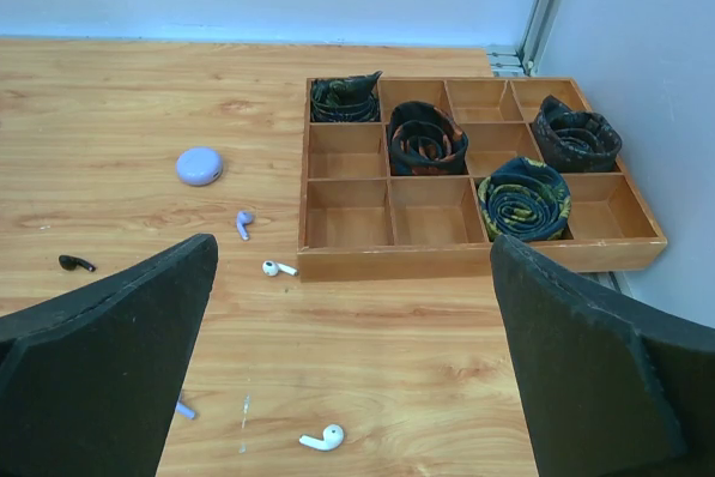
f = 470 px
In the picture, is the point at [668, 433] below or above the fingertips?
below
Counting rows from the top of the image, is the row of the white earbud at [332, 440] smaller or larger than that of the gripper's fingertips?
larger
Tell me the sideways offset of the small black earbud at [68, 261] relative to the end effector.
left: 11.1 inches
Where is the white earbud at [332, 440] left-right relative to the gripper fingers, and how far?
left: 0.9 inches
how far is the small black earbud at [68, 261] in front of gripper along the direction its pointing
about 5.8 inches
